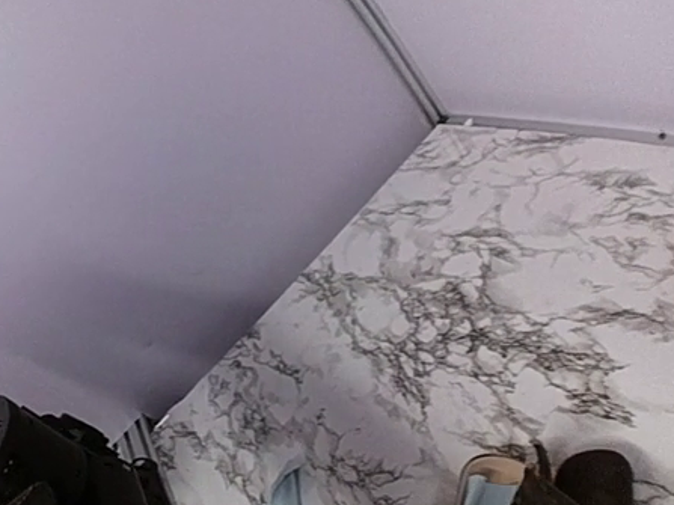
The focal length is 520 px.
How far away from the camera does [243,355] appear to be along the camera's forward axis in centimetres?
74.4

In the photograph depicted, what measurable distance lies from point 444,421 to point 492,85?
0.53 m

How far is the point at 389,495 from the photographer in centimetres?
44.6

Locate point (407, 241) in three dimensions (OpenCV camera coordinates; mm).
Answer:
(96, -14, 703)

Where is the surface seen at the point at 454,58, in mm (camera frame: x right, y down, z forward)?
(191, -306, 774)

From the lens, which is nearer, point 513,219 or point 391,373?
point 391,373

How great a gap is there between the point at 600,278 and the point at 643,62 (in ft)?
0.86

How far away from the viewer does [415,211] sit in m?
0.74

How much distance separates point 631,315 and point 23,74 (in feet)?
2.52

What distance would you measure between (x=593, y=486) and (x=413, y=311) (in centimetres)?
31.9

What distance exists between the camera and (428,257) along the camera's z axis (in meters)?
0.66

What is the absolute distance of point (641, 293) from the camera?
0.43 meters

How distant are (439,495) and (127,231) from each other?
0.55 m

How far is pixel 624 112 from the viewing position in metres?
0.59

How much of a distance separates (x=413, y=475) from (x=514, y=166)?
1.405 ft

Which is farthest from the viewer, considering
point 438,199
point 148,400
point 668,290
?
point 148,400

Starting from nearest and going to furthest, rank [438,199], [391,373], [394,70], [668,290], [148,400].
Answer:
1. [668,290]
2. [391,373]
3. [438,199]
4. [148,400]
5. [394,70]

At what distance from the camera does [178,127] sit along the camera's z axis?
0.72 metres

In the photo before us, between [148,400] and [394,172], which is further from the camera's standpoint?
[394,172]

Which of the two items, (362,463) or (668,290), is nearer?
(668,290)

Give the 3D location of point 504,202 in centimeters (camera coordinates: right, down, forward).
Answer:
(21.3, -6.3, 63.9)

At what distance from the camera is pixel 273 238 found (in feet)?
2.73

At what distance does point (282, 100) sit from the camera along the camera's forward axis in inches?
31.21
